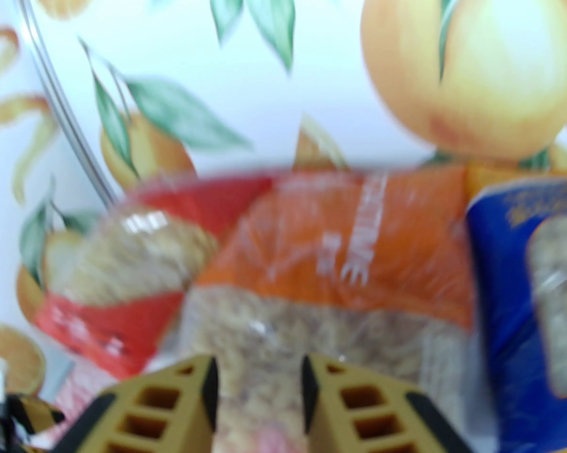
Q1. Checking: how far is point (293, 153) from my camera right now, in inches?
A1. About 18.5in.

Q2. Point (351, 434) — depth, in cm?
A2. The camera is 5.1cm from point (351, 434).

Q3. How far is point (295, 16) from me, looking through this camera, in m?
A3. Looks like 0.319m.

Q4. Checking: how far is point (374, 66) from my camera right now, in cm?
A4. Roughly 33.4cm.

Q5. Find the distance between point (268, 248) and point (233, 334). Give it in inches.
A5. It comes to 2.2in.

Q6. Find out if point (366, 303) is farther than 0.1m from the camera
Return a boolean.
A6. True

